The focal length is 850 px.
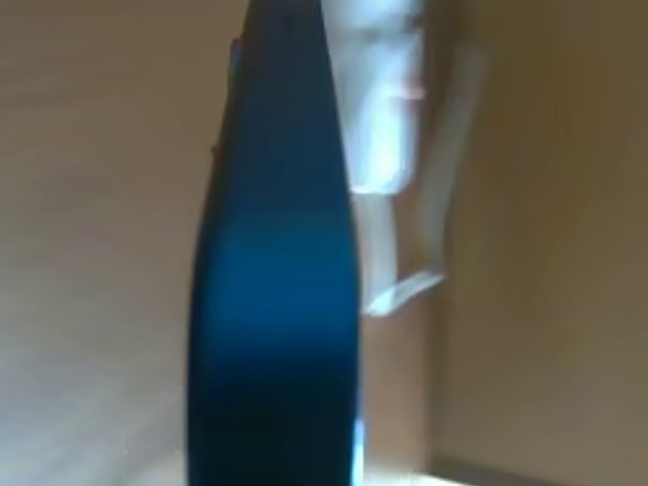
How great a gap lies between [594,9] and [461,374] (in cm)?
36.8

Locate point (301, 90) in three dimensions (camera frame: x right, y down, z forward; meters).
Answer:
(-0.002, -0.014, 0.080)

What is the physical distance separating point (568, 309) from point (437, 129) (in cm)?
21.1

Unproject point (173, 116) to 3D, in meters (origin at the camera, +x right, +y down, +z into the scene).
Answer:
(-0.051, -0.043, 0.288)

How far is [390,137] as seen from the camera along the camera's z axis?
1.527 ft

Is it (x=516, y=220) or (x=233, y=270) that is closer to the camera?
(x=233, y=270)

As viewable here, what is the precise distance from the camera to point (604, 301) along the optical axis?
0.80 metres

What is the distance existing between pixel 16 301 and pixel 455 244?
2.165 feet

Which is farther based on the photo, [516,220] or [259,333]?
[516,220]

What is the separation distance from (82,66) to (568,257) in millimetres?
640

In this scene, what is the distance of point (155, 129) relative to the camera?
276 mm

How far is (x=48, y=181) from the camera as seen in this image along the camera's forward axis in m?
0.22

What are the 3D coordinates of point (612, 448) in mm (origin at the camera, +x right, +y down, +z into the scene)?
(276, 197, 816)

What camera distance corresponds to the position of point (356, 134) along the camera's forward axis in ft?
1.40

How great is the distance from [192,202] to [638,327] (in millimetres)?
595

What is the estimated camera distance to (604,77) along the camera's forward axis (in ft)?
2.47

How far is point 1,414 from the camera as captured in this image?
20.7 centimetres

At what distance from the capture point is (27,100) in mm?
212

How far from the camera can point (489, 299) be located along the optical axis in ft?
2.75
